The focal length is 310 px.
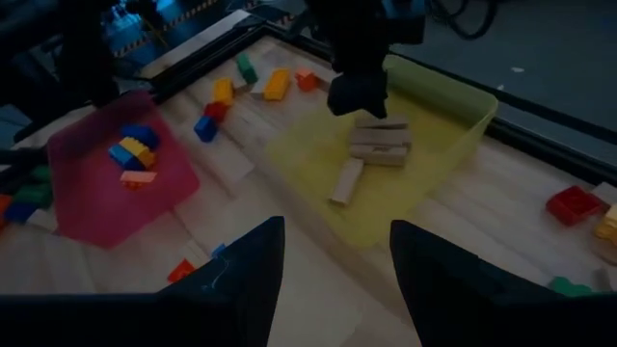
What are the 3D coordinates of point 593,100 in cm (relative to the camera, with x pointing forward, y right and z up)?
(147.0, 133.9, 35.2)

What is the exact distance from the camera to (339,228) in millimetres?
393

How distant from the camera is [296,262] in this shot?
1.251ft

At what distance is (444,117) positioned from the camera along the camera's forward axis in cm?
46.1

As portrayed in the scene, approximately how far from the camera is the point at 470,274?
6.6 centimetres

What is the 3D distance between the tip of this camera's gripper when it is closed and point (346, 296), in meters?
0.265

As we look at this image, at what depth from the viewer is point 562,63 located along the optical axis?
165.0cm

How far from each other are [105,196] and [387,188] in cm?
45.0

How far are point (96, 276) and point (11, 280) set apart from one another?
14.6cm

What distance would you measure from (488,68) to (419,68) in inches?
62.91

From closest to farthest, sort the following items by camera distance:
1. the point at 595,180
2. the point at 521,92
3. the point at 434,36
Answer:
the point at 595,180, the point at 521,92, the point at 434,36

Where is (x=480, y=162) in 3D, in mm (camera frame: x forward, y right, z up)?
(412, 224, 16)

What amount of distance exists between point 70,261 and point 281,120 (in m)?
0.384

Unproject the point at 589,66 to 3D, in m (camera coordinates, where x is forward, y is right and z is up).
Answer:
(1.599, 1.435, 0.562)

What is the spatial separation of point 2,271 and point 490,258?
26.57 inches

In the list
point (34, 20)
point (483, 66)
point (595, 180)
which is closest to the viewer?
point (595, 180)

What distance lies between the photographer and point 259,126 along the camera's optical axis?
0.543 meters

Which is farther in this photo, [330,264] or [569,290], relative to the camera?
[330,264]

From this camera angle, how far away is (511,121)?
42.7 centimetres

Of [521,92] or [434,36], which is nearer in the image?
[521,92]

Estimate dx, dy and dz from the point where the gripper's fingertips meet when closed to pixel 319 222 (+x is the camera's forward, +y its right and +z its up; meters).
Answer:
(0.299, 0.000, -0.043)

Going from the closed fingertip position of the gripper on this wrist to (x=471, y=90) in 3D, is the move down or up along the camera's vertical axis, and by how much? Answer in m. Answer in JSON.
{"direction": "up", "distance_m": 0.128}

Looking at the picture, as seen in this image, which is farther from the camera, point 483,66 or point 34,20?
point 483,66

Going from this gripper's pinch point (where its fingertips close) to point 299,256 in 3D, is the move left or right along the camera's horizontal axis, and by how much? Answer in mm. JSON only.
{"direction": "left", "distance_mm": 25}

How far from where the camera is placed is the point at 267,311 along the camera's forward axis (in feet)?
0.270

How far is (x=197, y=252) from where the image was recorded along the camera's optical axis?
40.3 centimetres

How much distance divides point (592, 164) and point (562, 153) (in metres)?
0.031
